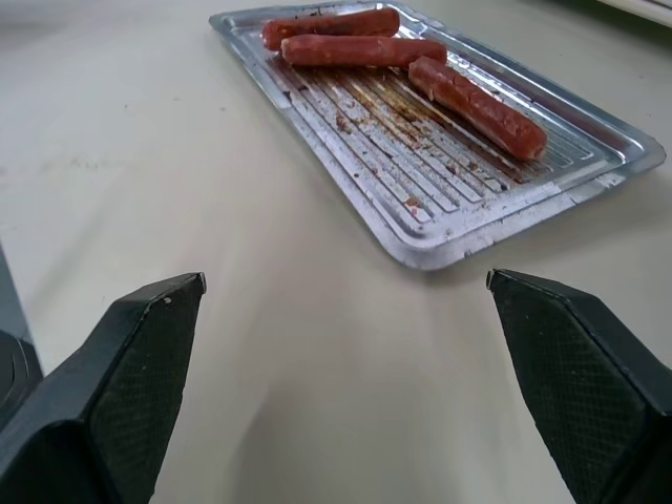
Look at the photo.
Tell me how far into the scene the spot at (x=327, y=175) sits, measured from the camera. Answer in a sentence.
The image puts the spot at (x=327, y=175) at a depth of 17.4 cm.
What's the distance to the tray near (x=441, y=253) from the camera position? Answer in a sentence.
Seen from the camera, the tray near (x=441, y=253) lies at a depth of 14.0 cm.
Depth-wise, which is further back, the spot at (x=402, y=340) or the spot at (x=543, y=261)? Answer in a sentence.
Measured from the camera, the farther of the spot at (x=402, y=340) and the spot at (x=543, y=261) is the spot at (x=543, y=261).
